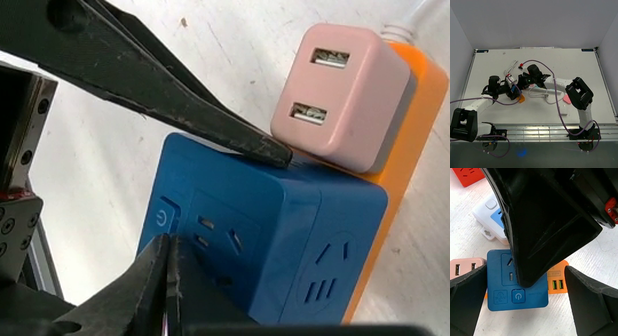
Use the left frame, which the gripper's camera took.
Q1. What's the spatial distance between the orange strip at (412, 133) and the pink adapter at (338, 98)?
a: 2.9 cm
b: 18.6 cm
c: 10.1 cm
d: 5.4 cm
A1. d

Q2. What's the spatial distance between the surface at (423, 125) and the surface at (266, 230)?
a: 9.4 cm
b: 4.6 cm
A2. a

Q3. What's the spatial distance between the surface at (206, 75) and the surface at (217, 31)?
a: 2.7 cm
b: 4.5 cm
c: 7.6 cm
d: 12.7 cm
A3. a

Q4. What's the spatial distance between the surface at (309, 7) and the surface at (369, 150)?
a: 11.0 cm
b: 23.6 cm
c: 16.1 cm
A4. a

Q5. Quick one: the surface at (266, 230) or the orange strip at (412, 133), which is farther out from the camera?
a: the surface at (266, 230)
b: the orange strip at (412, 133)
A5. b

Q6. Identify whichever of the surface at (217, 31) and the pink adapter at (338, 98) lies farther from the camera.
a: the surface at (217, 31)
b: the pink adapter at (338, 98)
A6. a

Q7. Distance of the surface at (221, 88) from the lens?
a: 12.9 cm
b: 26.6 cm
c: 55.1 cm
A7. b

Q8. Estimate depth: the surface at (206, 75).
a: 39.7 cm
b: 83.4 cm
c: 27.4 cm
d: 57.5 cm
A8. c

